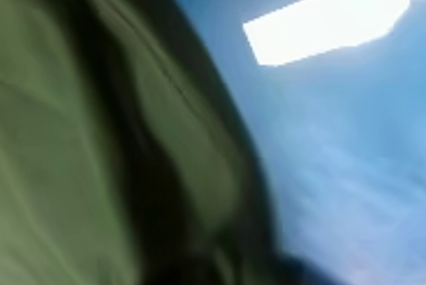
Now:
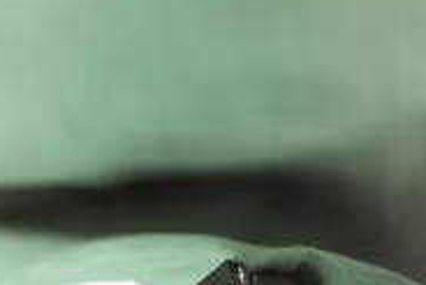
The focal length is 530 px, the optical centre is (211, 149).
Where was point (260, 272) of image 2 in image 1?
on the gripper
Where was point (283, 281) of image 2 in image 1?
on the gripper
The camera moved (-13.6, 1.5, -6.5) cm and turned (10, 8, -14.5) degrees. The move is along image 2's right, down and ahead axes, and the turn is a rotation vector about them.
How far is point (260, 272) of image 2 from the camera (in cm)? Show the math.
Match in image 1: it moves with the camera, so can't triangulate
Depth by eye: about 17.1 cm
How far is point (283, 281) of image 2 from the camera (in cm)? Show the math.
Match in image 1: it moves with the camera, so can't triangulate
Depth by eye: about 16.1 cm
